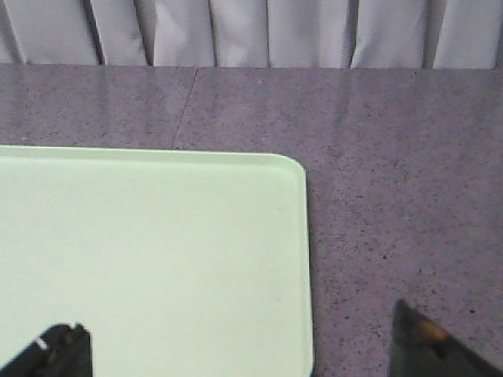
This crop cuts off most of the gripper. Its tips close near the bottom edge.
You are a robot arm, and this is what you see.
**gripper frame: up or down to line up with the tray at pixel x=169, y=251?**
down

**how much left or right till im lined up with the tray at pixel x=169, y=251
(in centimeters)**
5 centimeters left

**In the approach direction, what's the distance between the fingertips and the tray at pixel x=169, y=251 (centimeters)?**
29 centimeters

